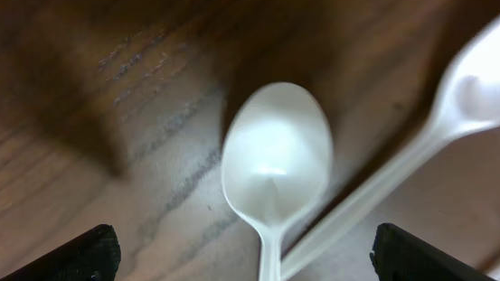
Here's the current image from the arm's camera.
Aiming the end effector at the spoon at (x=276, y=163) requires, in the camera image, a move up.
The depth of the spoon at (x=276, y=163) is 11 centimeters.
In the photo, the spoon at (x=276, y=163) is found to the right of the gripper.
